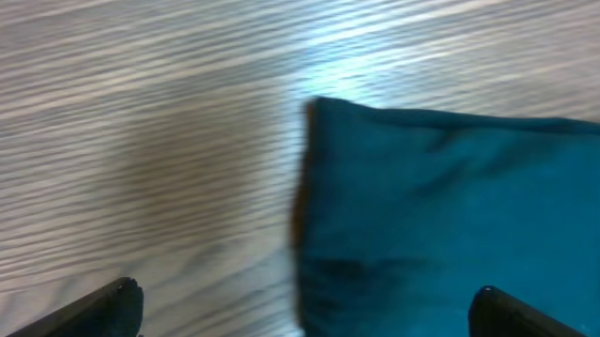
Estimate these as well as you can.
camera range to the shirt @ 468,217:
192 millimetres.
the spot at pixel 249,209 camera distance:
195 millimetres.
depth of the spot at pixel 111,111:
183 millimetres.
